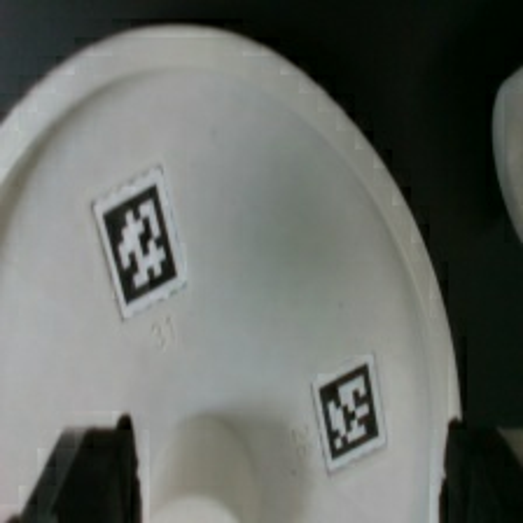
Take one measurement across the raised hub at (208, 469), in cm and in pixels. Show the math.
Physical size ≈ 3.4 cm
Edges: (162, 469), (250, 469)
Size in pixels = 250 − 162 = 88 px
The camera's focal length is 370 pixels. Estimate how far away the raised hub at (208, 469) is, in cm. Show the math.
Distance from the camera = focal length × physical size / size in pixels = 370 × 3.4 / 88 = 14.3 cm
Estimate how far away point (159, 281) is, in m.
0.13
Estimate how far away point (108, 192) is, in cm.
12.6
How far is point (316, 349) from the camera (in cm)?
14.1
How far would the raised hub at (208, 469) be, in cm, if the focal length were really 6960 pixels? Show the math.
Distance from the camera = focal length × physical size / size in pixels = 6960 × 3.4 / 88 = 268.9 cm
